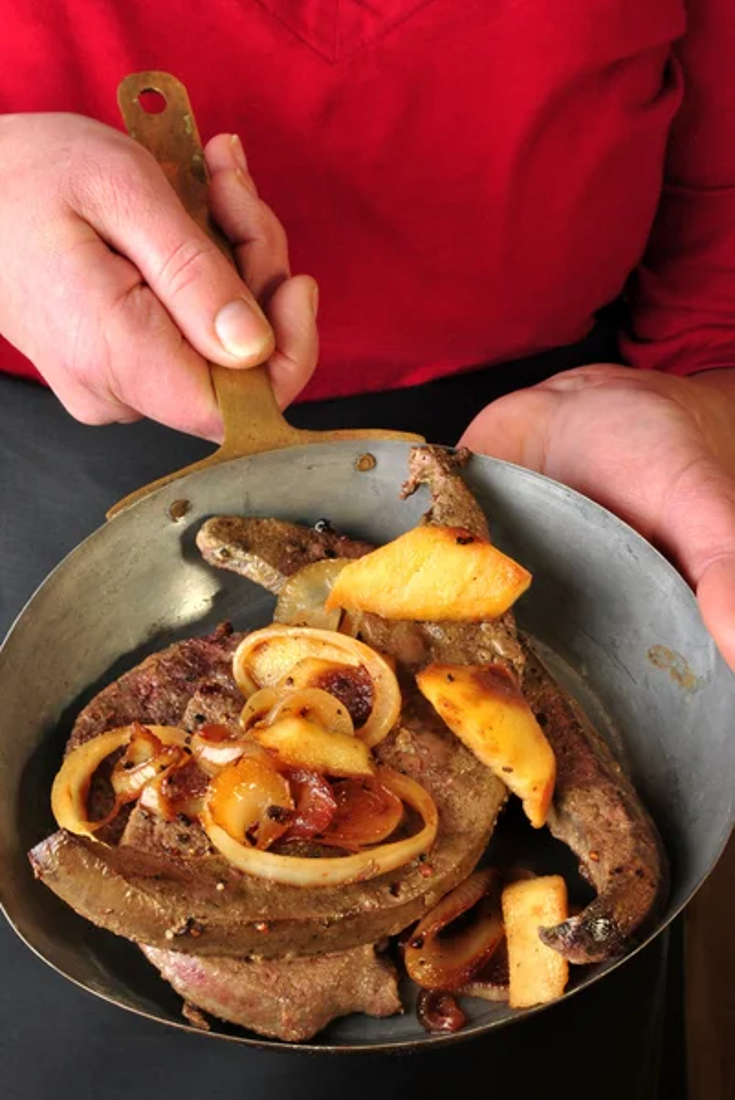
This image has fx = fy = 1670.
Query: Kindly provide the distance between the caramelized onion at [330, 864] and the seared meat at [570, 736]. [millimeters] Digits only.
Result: 108
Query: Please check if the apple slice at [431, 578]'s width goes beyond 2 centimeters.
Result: Yes.
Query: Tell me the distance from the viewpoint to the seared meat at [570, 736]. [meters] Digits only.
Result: 0.581
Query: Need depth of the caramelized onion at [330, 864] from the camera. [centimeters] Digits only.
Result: 52.0
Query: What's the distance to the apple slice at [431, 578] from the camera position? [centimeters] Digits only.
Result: 57.6
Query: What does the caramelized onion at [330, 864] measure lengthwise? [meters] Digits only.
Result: 0.067
